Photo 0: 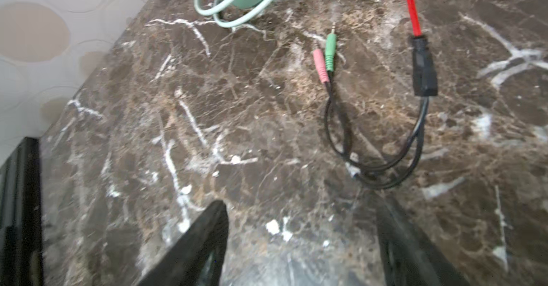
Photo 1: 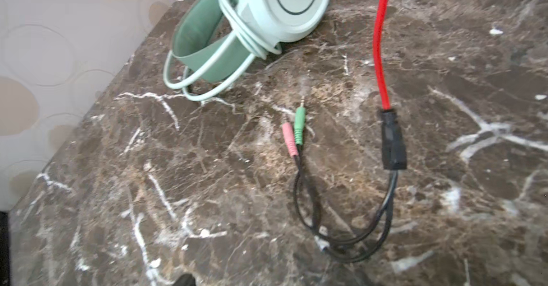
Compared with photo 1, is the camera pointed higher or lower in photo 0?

Lower

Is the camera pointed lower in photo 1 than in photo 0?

No

